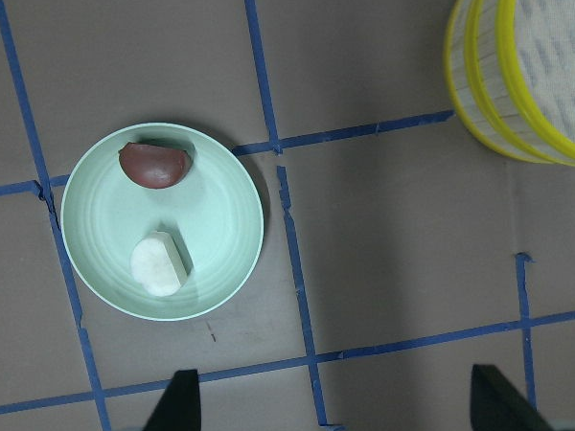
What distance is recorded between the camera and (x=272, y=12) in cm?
43.9

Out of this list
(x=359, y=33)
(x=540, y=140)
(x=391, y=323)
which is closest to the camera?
(x=540, y=140)

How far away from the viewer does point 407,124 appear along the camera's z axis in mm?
453

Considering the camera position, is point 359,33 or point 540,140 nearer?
point 540,140

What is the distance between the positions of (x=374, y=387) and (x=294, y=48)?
0.37 meters

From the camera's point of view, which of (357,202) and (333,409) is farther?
(333,409)

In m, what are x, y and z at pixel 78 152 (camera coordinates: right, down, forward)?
(-0.213, -0.064, 0.459)

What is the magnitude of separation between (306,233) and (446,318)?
7.14 inches

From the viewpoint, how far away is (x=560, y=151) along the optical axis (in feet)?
1.12

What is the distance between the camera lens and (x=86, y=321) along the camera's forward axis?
48.4cm

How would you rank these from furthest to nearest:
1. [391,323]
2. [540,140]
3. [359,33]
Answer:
[391,323] > [359,33] > [540,140]

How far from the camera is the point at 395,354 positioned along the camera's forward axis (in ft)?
1.60

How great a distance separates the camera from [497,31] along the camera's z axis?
0.33m

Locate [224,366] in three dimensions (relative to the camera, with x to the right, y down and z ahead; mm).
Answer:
(-69, 167, 492)

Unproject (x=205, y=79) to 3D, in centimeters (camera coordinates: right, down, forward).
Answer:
(-8.2, -13.6, 44.8)

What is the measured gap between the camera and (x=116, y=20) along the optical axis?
44.1cm

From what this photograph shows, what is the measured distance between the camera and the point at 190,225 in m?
0.47

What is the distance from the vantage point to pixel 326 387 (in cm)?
49.5

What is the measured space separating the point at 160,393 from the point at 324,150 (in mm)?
322

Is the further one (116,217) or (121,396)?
(121,396)

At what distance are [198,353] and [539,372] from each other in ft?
1.25

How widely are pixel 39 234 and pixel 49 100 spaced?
0.14 metres

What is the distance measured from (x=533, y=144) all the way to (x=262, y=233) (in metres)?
0.25
